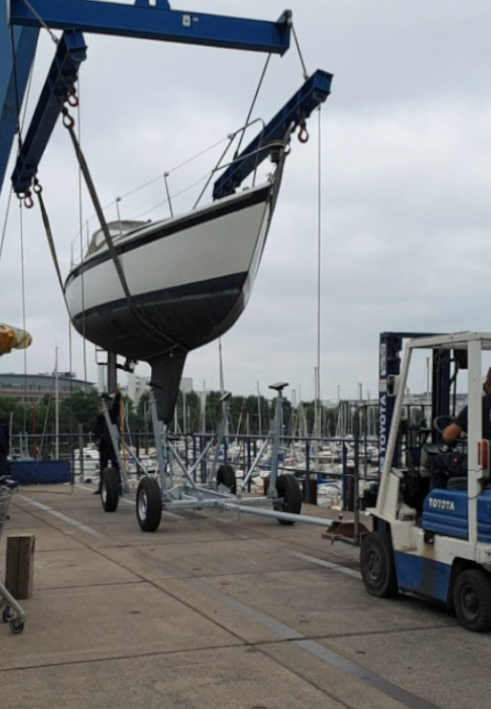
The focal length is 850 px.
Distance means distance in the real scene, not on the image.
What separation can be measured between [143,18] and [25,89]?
2.23 m

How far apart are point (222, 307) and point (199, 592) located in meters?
5.61

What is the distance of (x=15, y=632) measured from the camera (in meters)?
6.22

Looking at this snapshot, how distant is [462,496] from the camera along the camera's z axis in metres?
6.40

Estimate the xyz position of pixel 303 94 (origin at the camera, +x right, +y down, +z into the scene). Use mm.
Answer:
(792, -3566, 11609)

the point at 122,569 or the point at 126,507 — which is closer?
the point at 122,569

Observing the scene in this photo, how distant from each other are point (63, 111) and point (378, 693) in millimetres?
8281

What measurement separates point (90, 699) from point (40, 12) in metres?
8.19

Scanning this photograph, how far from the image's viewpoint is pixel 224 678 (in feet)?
17.1

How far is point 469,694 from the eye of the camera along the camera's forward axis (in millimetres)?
4973

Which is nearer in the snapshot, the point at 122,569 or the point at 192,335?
the point at 122,569

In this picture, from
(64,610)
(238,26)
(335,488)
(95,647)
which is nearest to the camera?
(95,647)

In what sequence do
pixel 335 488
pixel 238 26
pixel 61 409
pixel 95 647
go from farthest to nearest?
pixel 61 409 > pixel 335 488 > pixel 238 26 > pixel 95 647

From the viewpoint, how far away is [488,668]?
5457 millimetres

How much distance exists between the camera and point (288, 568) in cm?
897

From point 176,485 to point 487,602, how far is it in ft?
23.1

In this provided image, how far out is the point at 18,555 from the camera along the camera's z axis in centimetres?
731

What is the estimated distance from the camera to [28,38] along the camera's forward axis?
11500mm

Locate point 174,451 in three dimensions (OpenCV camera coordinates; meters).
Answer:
(-1.07, 1.46, 12.72)

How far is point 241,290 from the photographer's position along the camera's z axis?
12.3 m

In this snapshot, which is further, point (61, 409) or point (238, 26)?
point (61, 409)

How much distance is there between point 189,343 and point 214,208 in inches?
99.1

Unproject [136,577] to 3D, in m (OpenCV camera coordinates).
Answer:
(-1.08, 2.21, 8.39)
